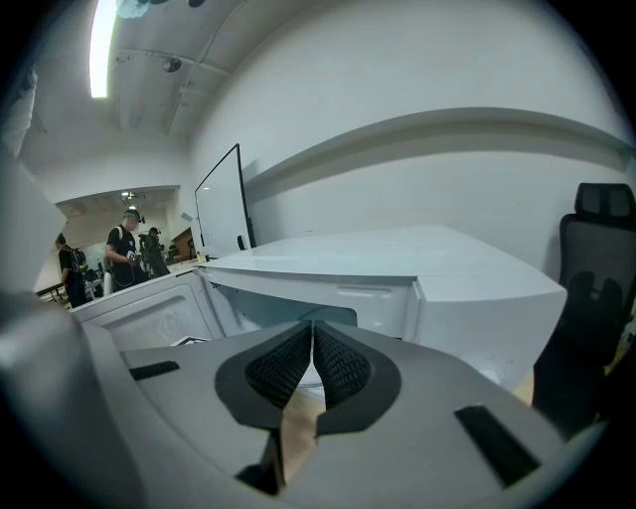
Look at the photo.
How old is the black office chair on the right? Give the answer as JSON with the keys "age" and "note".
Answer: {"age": null, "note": "The chair's age can't be told from the photo."}
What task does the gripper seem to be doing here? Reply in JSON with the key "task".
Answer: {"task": "reaching toward a white box-shaped appliance, perhaps to put something in, take something out or move its door; the exact goal is not clear"}
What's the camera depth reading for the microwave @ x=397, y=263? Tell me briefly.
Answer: That's 111 millimeters.
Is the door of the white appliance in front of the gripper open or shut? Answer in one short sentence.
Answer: The door is open.
